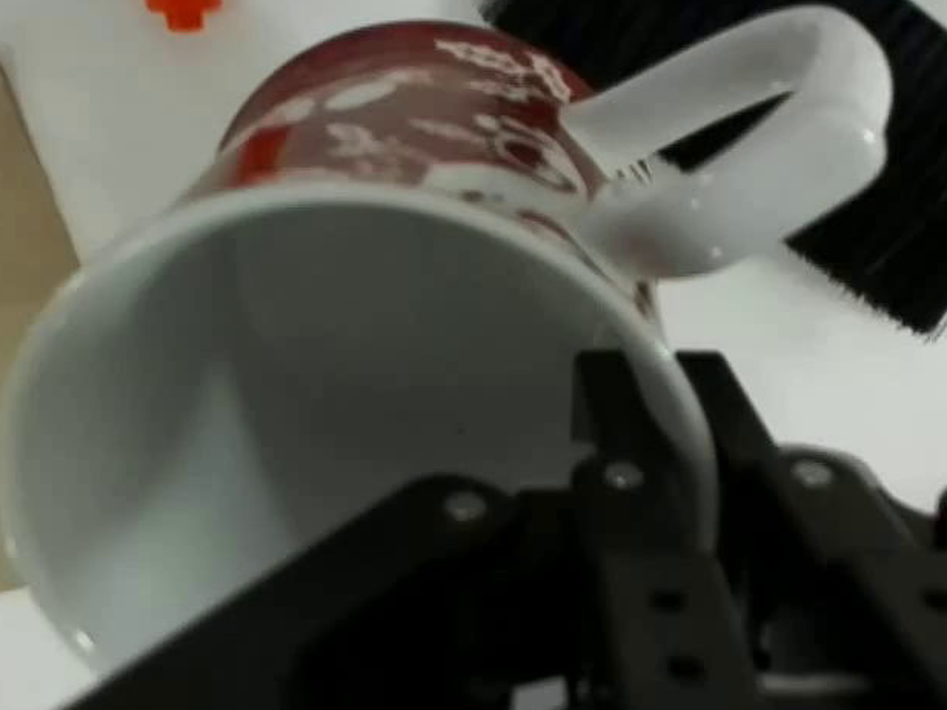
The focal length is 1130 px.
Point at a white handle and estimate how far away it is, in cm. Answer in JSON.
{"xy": [675, 225], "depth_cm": 13.7}
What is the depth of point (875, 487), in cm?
12.6
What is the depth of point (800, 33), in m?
0.149
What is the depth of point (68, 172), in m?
0.305
